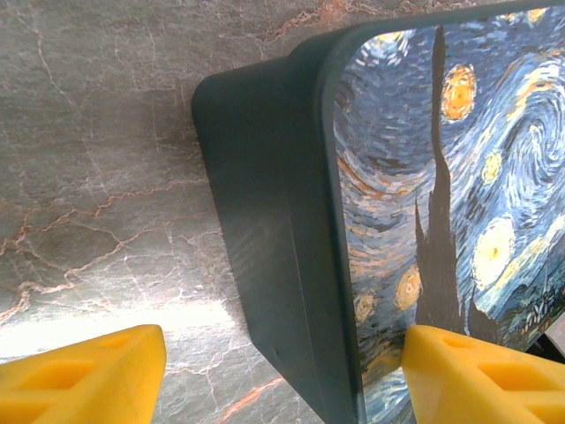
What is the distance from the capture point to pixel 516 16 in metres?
0.079

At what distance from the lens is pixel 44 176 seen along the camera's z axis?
0.103m

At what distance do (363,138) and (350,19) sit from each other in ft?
0.361

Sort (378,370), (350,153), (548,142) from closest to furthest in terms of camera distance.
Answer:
1. (350,153)
2. (378,370)
3. (548,142)

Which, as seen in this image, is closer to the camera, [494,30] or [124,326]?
[494,30]

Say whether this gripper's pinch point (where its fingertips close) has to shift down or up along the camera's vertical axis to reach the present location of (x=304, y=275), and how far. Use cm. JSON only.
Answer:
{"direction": "up", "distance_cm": 2.0}

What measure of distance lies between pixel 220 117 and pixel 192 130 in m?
0.029

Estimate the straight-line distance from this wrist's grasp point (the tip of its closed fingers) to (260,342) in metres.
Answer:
0.053

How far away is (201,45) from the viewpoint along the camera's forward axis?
118 mm

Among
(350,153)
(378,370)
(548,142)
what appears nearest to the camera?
(350,153)

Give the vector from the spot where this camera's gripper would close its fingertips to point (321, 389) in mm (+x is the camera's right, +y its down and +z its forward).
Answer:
(11, 15, 4)

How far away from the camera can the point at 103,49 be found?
0.338 ft

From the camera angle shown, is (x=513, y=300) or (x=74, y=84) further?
(x=513, y=300)

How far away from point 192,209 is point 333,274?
7.5cm

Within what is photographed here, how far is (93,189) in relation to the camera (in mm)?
110

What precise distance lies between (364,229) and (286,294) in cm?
3.6

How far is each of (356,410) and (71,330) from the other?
95 millimetres

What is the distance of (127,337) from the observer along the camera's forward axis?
81 mm

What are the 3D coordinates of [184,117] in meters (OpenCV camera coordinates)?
(-0.033, -0.033, 0.120)

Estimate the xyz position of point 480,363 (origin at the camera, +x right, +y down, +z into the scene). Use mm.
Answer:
(41, 31, 70)

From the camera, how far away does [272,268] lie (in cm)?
10.0

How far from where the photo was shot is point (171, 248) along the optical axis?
129 millimetres

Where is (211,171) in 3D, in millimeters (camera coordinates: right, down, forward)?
(-24, -14, 122)

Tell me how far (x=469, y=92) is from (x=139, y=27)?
0.096 meters

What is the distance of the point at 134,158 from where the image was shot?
0.377ft

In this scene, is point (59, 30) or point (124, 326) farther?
point (124, 326)

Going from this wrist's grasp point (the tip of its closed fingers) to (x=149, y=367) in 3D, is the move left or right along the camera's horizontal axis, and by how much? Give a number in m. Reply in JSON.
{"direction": "left", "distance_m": 0.033}
